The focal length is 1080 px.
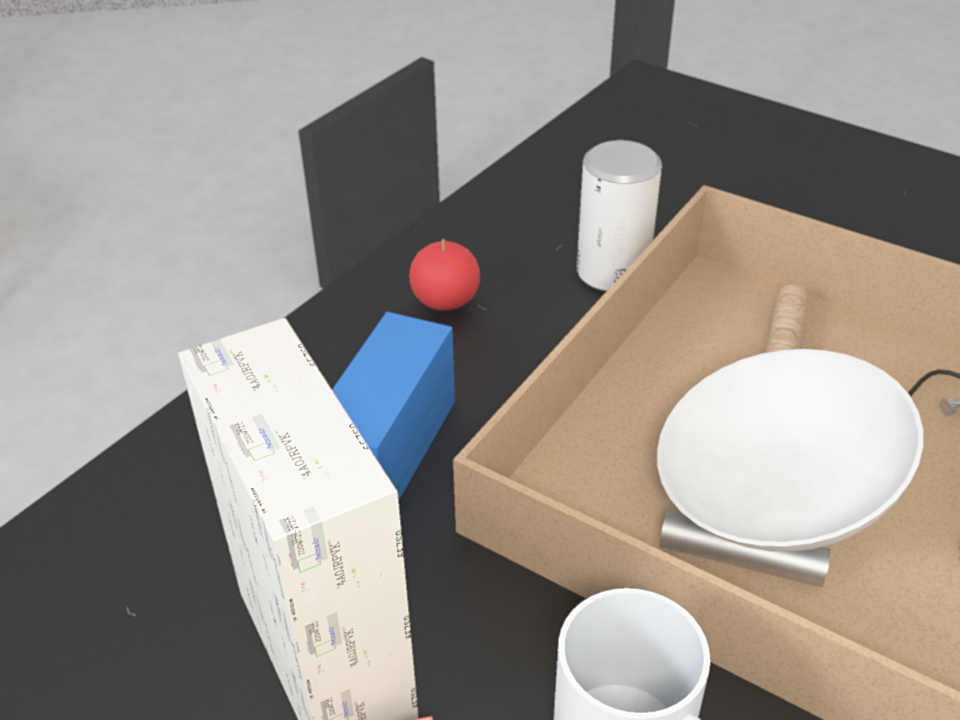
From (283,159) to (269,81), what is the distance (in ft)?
1.52

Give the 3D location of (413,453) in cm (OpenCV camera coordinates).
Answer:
(-4.9, 6.9, 80.1)

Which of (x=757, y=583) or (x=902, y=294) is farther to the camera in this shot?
(x=902, y=294)

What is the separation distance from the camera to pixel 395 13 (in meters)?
3.61

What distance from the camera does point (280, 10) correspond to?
11.926 feet

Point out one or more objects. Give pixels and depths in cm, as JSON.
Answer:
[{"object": "bowl", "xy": [790, 449], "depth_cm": 76.5}, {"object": "block", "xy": [400, 392], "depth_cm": 76.5}]

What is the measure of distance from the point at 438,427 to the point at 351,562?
0.32 metres

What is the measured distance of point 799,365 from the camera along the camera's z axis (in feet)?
2.54

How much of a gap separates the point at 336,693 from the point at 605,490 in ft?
0.92

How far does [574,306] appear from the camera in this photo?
3.153ft

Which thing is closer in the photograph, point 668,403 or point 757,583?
point 757,583

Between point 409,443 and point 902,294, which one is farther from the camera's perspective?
point 902,294

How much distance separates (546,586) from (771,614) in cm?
16.3

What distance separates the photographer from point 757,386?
786mm

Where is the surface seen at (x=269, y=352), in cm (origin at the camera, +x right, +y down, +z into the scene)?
(-11.4, -0.4, 58.6)

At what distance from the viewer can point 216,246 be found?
102.90 inches

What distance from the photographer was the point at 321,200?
230.4 centimetres

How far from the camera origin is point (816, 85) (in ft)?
10.48
